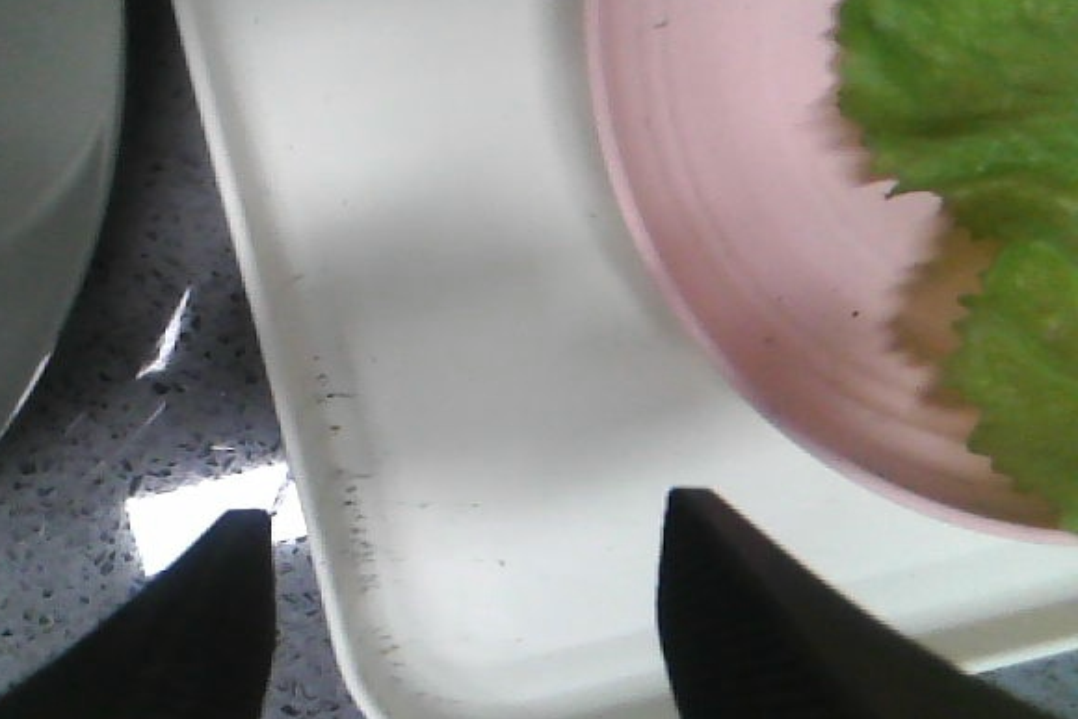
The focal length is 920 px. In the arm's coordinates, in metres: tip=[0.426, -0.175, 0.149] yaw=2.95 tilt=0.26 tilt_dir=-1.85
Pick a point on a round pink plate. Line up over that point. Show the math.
Round pink plate: pixel (820, 283)
Going straight down, the gripper lands at: (448, 436)
Error right in the picture ~ 0.077 m
Error up in the picture ~ 0.031 m
Picture right, in the arm's axes = (cos(yaw), sin(yaw)) = (cos(2.95), sin(2.95)) = (-0.982, 0.190)
Picture up, in the arm's axes = (-sin(yaw), cos(yaw)) = (-0.190, -0.982)
Move = error right * picture right + error up * picture up = 0.077 * (-0.982, 0.190) + 0.031 * (-0.190, -0.982) = (-0.082, -0.016) m
Target = tip + move = (0.426, -0.175) + (-0.082, -0.016) = (0.344, -0.191) m
Length of the move = sqrt((-0.082)**2 + (-0.016)**2) = 0.084 m
Lined up already (within 0.02 m)? 0.084 >= 0.02, so no
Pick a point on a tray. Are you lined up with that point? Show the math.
Tray: pixel (497, 398)
Going straight down, the gripper lands at: (448, 436)
Error right in the picture ~ 0.011 m
Error up in the picture ~ 0.008 m
Picture right, in the arm's axes = (cos(yaw), sin(yaw)) = (cos(2.95), sin(2.95)) = (-0.982, 0.190)
Picture up, in the arm's axes = (-sin(yaw), cos(yaw)) = (-0.190, -0.982)
Move = error right * picture right + error up * picture up = 0.011 * (-0.982, 0.190) + 0.008 * (-0.190, -0.982) = (-0.012, -0.006) m
Target = tip + move = (0.426, -0.175) + (-0.012, -0.006) = (0.414, -0.181) m
Length of the move = sqrt((-0.012)**2 + (-0.006)**2) = 0.013 m
Lined up (within 0.02 m)? 0.013 < 0.02, so yes
